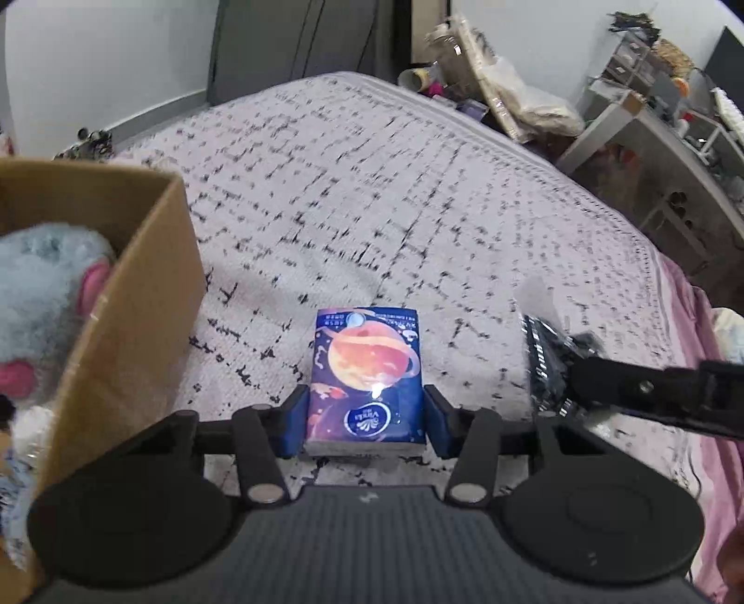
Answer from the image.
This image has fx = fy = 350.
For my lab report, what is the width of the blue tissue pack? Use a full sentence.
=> For the blue tissue pack, the width is 4.8 cm.
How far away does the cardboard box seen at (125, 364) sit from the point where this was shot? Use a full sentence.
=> The estimated depth of the cardboard box seen at (125, 364) from the camera is 9.7 cm.
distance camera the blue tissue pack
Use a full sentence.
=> The camera's distance to the blue tissue pack comes out to 14.0 cm.
